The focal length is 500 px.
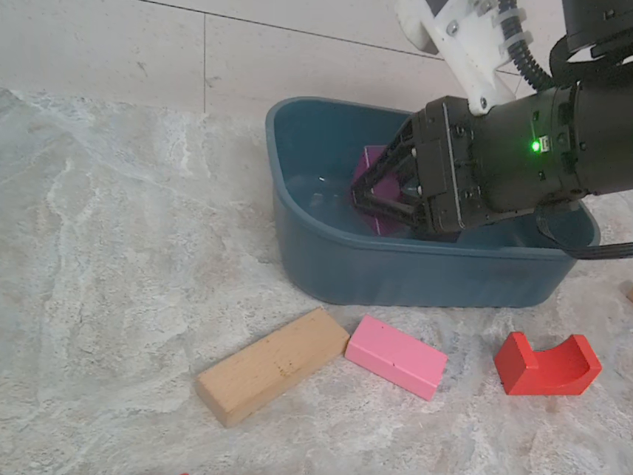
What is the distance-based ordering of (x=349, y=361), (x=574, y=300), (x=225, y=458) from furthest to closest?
(x=574, y=300)
(x=349, y=361)
(x=225, y=458)

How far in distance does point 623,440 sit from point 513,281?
0.422ft

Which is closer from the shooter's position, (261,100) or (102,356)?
(102,356)

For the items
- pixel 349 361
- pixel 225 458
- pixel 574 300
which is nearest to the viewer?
pixel 225 458

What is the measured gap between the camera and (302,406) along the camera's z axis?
0.282 metres

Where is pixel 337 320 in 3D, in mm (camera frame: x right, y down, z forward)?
(16, 54, 335)

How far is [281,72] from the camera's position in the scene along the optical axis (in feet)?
1.694

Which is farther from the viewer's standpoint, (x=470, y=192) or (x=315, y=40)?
(x=315, y=40)

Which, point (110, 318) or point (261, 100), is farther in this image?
point (261, 100)

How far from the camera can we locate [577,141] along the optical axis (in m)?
0.242

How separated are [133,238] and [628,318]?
0.397 m

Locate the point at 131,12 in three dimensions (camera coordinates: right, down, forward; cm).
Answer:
(-14.5, -16.9, 47.1)

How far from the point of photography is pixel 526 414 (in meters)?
0.300

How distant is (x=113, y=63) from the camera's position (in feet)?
1.575

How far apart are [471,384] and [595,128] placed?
0.547 ft

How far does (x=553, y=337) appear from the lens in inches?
14.03

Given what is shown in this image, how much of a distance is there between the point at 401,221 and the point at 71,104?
0.298 meters

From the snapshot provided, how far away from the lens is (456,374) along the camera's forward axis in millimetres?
316

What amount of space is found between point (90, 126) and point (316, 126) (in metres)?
0.178

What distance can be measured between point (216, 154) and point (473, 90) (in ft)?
0.787

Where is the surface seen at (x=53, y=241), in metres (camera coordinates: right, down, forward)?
(-0.159, 0.006, 0.347)

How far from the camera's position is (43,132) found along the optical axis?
43.3cm

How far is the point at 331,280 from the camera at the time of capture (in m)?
0.331
